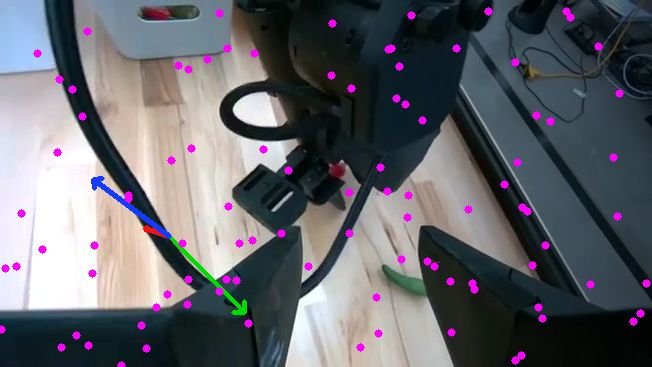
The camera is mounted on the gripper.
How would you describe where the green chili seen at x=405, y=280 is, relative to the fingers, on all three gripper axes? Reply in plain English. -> It's 5.7 cm right, 13.1 cm down and 15.5 cm forward.
